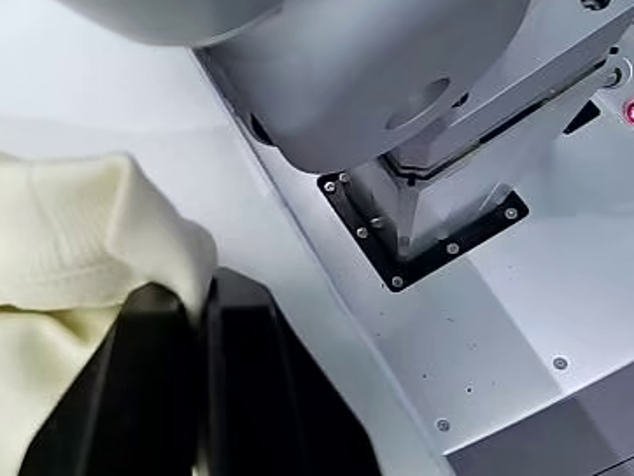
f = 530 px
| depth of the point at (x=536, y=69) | 20.4 cm |
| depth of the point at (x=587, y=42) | 20.6 cm |
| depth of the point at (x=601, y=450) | 74.9 cm |
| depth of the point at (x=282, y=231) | 15.3 cm |
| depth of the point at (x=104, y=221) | 8.0 cm |
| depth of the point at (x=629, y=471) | 74.2 cm |
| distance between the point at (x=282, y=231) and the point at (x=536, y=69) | 11.4 cm |
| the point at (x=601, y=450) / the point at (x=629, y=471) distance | 4.0 cm |
